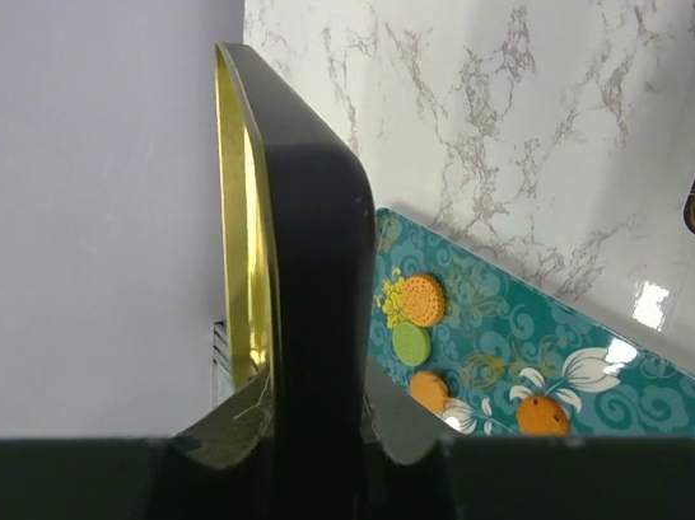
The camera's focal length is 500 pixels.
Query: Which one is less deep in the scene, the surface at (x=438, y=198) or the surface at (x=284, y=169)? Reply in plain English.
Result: Between the surface at (x=438, y=198) and the surface at (x=284, y=169), the one closer to the camera is the surface at (x=284, y=169).
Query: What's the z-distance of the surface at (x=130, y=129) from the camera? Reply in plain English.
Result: The depth of the surface at (x=130, y=129) is 27.2 inches.
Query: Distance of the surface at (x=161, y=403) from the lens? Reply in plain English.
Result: The depth of the surface at (x=161, y=403) is 34.3 inches.
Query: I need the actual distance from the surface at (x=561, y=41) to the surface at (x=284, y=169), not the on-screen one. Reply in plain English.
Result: The vector from the surface at (x=561, y=41) to the surface at (x=284, y=169) has a length of 13.3 inches.
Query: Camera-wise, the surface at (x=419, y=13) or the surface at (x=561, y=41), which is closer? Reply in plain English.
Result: In the depth comparison of the surface at (x=419, y=13) and the surface at (x=561, y=41), the closer one is the surface at (x=561, y=41).
